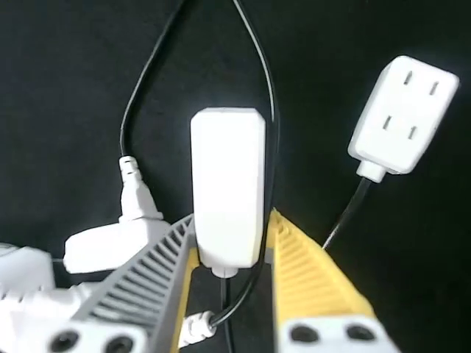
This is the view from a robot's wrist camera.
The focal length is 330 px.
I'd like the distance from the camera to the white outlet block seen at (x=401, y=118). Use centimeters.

The depth is 15.5 centimeters.

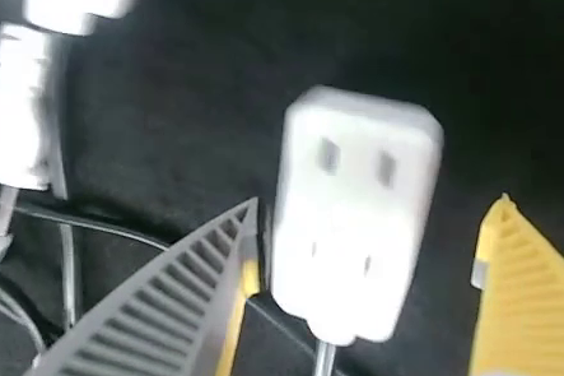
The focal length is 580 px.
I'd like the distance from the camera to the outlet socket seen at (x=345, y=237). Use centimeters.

The depth is 12.7 centimeters.

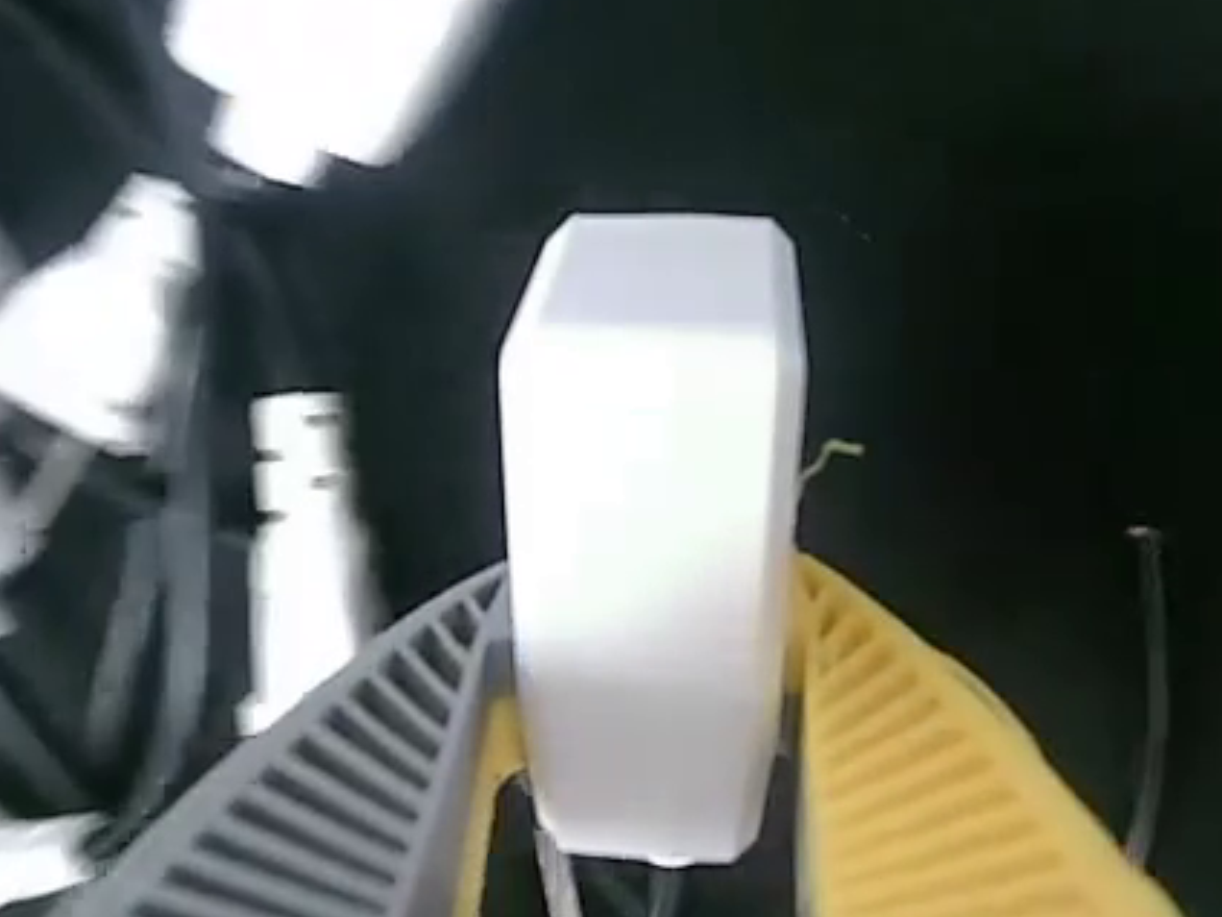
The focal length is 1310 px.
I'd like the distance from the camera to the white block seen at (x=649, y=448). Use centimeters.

The depth is 10.3 centimeters.

